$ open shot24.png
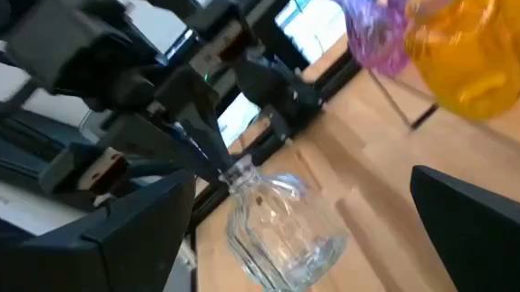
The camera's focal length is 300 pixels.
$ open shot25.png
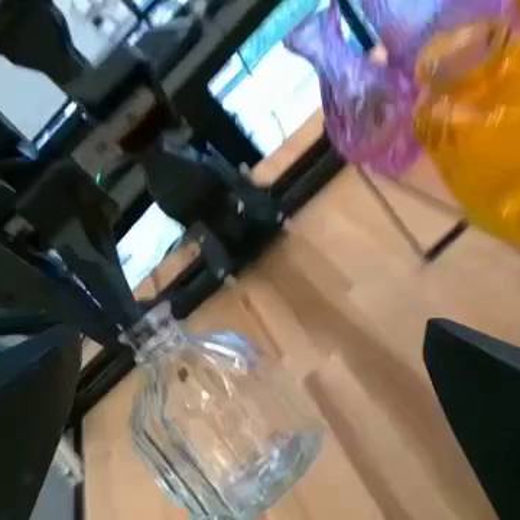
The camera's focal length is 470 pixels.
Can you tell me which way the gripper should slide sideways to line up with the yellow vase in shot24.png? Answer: right
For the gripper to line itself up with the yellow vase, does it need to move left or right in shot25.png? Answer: right
